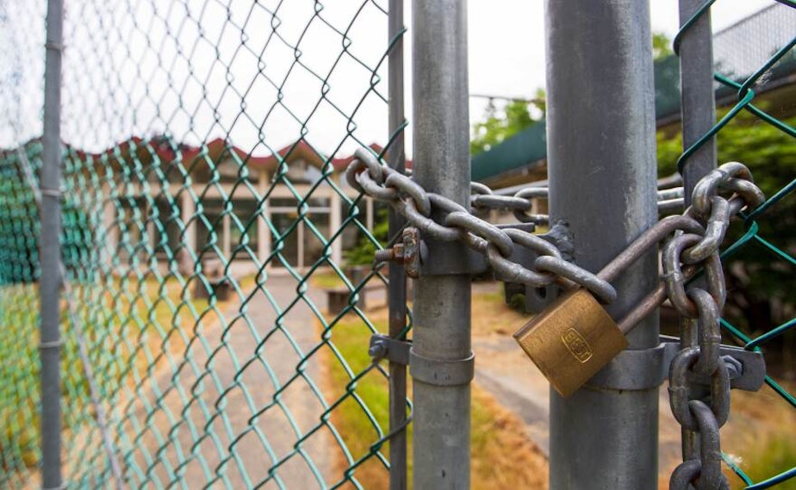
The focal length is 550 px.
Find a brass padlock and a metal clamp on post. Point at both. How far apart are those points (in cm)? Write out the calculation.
Brass padlock: pixel (584, 328), depth ~ 35.3 cm
Metal clamp on post: pixel (442, 369), depth ~ 45.5 cm
Difference in the image plane ~ 9.7 cm
Depth difference = 45.5 - 35.3 = 10.2 cm
Straight-line distance = sqrt(difference in the image plane**2 + depth difference**2) = sqrt(9.7**2 + 10.2**2) = 14.1 cm
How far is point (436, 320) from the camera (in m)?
0.46
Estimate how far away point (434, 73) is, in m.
0.46
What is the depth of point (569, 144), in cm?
39.5
